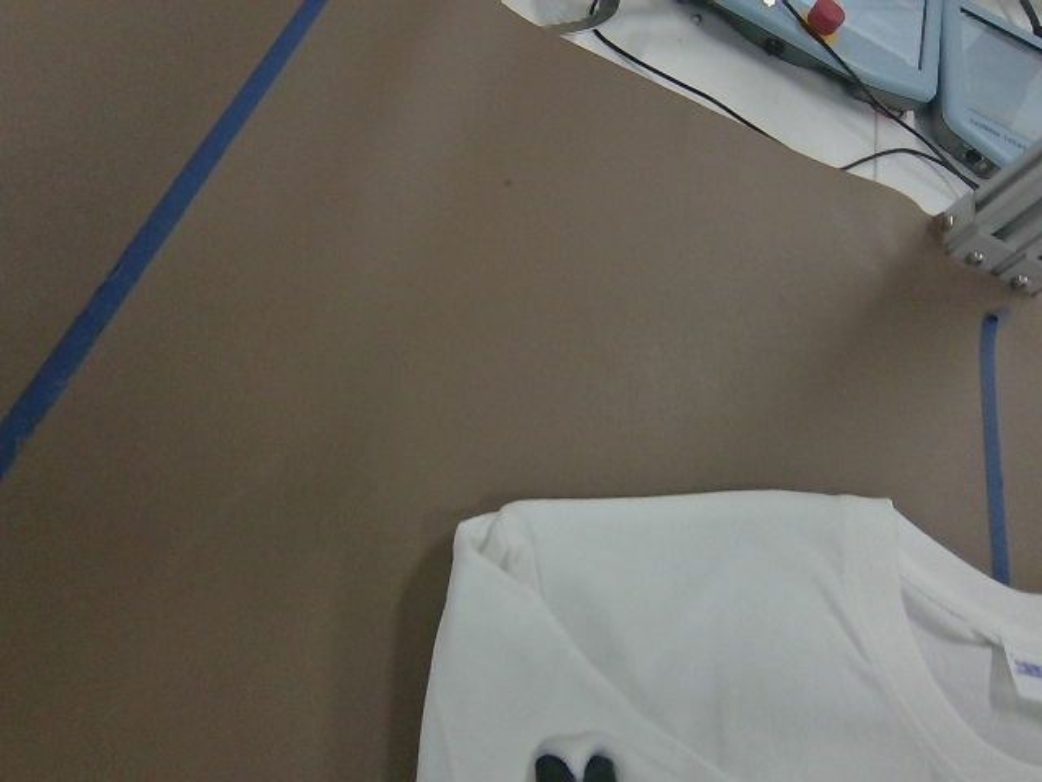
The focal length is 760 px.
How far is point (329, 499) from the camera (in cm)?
26.8
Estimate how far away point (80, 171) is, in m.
0.29
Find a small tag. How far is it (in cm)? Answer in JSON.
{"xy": [1026, 667], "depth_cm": 32.8}
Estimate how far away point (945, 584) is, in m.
0.33
